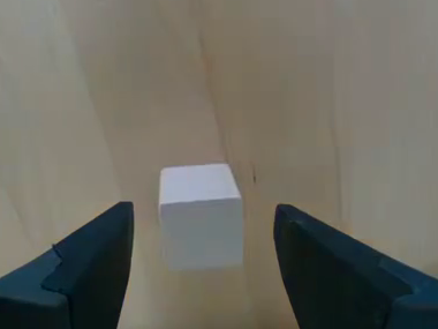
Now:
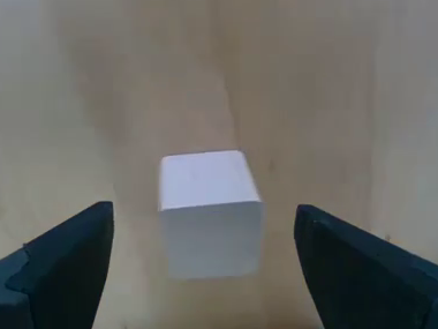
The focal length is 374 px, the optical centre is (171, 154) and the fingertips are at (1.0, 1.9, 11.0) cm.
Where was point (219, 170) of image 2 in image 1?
[208, 175]
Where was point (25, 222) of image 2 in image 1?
[43, 226]
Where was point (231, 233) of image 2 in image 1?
[218, 226]
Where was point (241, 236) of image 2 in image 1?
[227, 228]
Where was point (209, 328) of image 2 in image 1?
out of view
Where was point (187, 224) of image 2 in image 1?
[181, 221]
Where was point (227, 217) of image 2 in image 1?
[215, 211]
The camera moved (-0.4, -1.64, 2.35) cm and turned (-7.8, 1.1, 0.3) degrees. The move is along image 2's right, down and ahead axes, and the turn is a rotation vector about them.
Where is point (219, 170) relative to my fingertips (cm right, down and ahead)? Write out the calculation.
Match in image 1: (208, 175)
Lens distortion: small
With the camera's turn undone = (208, 175) rotated by (7.8, -1.1, -0.3) degrees = (201, 124)
Shift in y = 124 - 170 = -46 px
Pixels from centre = 124 - 154 = -30 px
Depth = (focal length · move down - pixels from centre · move ahead) / shift = (374 · (-1.64) - (-30) · 2.35) / (-46) = (-613.36 - (-70.5)) / (-46) = -542.86 / (-46) = 11.8 cm
Right of the camera = (x - centre x) · depth / focal length = (219 - 171) · 11.8 / 374 = 1.5 cm
Down from the camera = (y - centre y) · depth / focal length = (170 - 154) · 11.8 / 374 = 0.5 cm
From the fingertips = (right, down, depth) - fingertips = (1.5, 0.5, 11.8) - (1.0, 1.9, 11.0) = (0.5, -1.4, 0.8) cm
Between the fingers? maybe
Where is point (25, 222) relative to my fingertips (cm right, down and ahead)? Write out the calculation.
Match in image 1: (43, 226)
Lens distortion: small
With the camera's turn undone = (43, 226) rotated by (7.8, -1.1, -0.3) degrees = (37, 175)
Shift in y = 175 - 222 = -47 px
Pixels from centre = 175 - 154 = 21 px
Depth = (focal length · move down - pixels from centre · move ahead) / shift = (374 · (-1.64) - 21 · 2.35) / (-47) = (-613.36 - 49.35) / (-47) = -662.71 / (-47) = 14.1 cm
Right of the camera = (x - centre x) · depth / focal length = (25 - 171) · 14.1 / 374 = -5.5 cm
Down from the camera = (y - centre y) · depth / focal length = (222 - 154) · 14.1 / 374 = 2.6 cm
From the fingertips = (right, down, depth) - fingertips = (-5.5, 2.6, 14.1) - (1.0, 1.9, 11.0) = (-6.5, 0.7, 3.1) cm
Between the fingers? no
